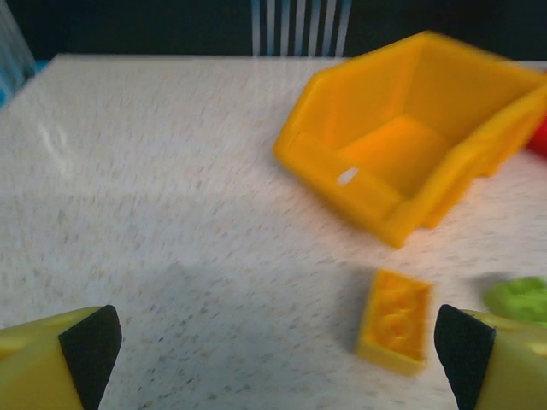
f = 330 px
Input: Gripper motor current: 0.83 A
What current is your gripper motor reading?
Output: My gripper motor current reads 0.83 A.
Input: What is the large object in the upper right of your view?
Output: An orange plastic container
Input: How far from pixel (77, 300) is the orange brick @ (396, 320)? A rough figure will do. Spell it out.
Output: Nineteen centimetres
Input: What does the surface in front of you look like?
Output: A pale, speckled tabletop or counter
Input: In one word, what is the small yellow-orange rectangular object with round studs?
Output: Brick
